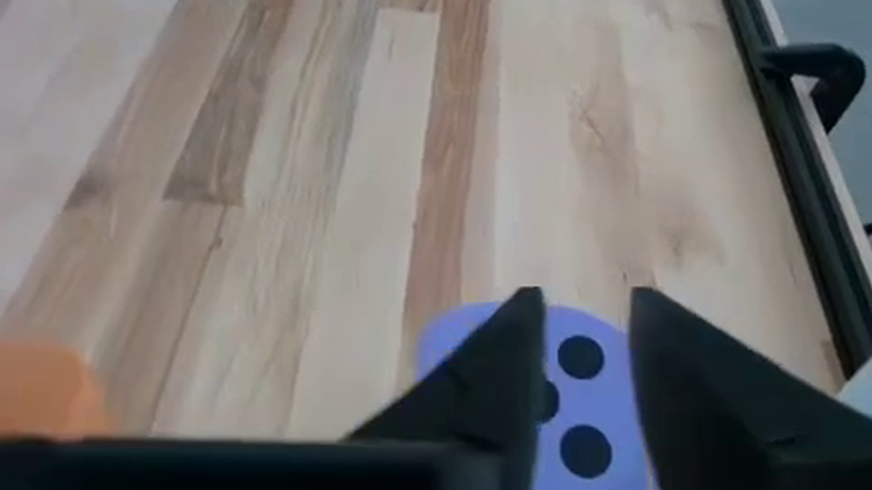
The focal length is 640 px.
Question: If you average the pixel positions of the black frame rail @ (793, 141) and the die @ (576, 419), is the result to the right or left of the die @ (576, 419)?
Answer: right

Question: Turn this picture upside down. Is the die @ (576, 419) then on the right or left of the black frame rail @ (793, 141)?
Answer: right

